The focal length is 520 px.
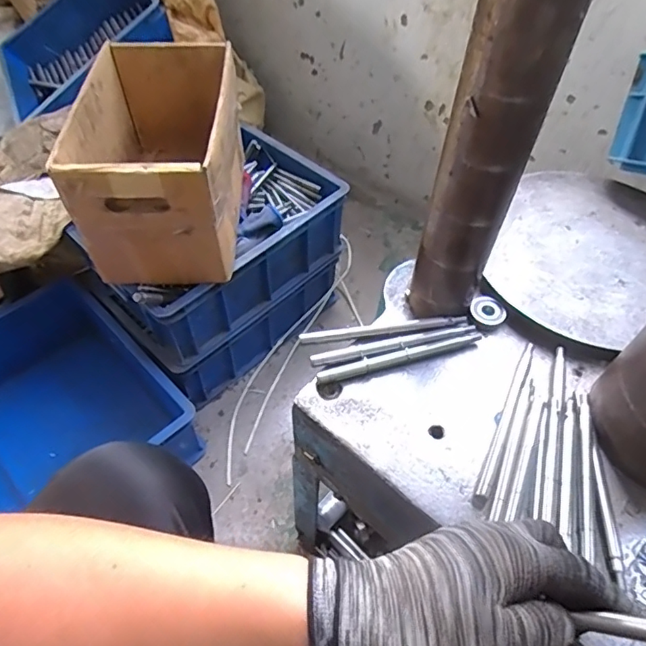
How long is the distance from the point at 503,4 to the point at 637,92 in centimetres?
37.6

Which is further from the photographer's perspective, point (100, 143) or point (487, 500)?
point (100, 143)

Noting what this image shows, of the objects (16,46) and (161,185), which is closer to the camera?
(161,185)

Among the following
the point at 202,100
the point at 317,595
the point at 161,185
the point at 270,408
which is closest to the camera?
the point at 317,595

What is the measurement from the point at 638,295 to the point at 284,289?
561mm

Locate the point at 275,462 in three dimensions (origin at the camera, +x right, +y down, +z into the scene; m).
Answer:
(-0.080, 0.239, 0.884)

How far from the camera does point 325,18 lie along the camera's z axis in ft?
3.698

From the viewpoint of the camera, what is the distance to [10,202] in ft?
2.793

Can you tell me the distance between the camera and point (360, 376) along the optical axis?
48.0cm

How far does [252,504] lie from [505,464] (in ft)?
1.731

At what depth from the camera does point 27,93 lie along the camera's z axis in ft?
3.885

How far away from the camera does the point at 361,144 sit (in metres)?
1.270

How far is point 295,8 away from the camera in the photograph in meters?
1.151

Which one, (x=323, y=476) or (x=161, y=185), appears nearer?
(x=323, y=476)

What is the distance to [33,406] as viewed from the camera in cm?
92.4

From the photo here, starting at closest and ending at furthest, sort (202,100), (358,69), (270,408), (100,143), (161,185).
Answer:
(161,185) < (100,143) < (202,100) < (270,408) < (358,69)

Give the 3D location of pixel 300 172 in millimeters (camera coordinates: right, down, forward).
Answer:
(-41, -278, 954)

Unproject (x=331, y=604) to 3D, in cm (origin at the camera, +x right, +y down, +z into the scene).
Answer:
(0.5, 14.4, 26.4)

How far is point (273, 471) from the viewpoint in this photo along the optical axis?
87.4 cm

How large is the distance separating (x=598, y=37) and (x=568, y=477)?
741mm

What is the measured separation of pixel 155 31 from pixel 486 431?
3.283 ft

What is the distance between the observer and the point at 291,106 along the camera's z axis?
1.358 meters

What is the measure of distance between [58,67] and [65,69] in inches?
0.70
